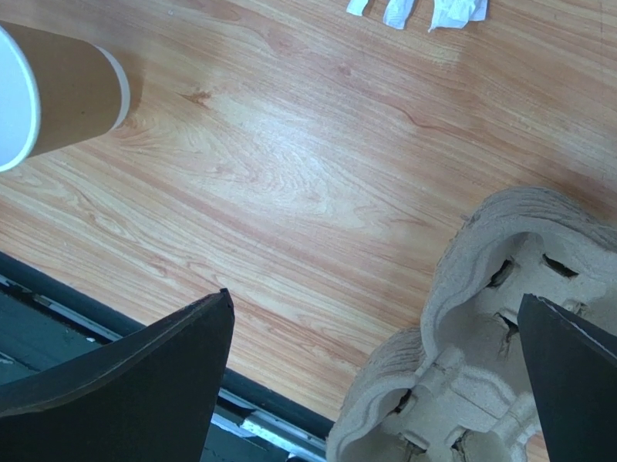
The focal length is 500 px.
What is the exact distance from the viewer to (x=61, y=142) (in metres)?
0.329

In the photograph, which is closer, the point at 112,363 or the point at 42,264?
the point at 112,363

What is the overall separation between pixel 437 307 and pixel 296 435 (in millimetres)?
246

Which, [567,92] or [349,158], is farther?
[349,158]

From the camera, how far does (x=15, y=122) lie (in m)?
0.303

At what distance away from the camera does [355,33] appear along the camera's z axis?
32.6cm

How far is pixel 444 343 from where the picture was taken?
0.840 ft

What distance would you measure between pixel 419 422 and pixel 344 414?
0.060m

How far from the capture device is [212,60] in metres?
0.367

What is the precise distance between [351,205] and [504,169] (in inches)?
4.26

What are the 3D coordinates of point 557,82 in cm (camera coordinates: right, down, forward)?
(15.3, -9.2, 28.9)

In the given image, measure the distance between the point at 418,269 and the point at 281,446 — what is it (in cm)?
20.7

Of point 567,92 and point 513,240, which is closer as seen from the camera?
point 513,240

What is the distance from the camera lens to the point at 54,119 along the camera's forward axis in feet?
1.010

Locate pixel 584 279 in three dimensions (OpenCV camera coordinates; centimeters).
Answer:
(14.9, 2.6, 25.1)

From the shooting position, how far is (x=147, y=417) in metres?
0.100

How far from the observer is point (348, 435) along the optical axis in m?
0.288

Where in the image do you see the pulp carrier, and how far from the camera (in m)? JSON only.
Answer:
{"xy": [503, 365], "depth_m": 0.252}
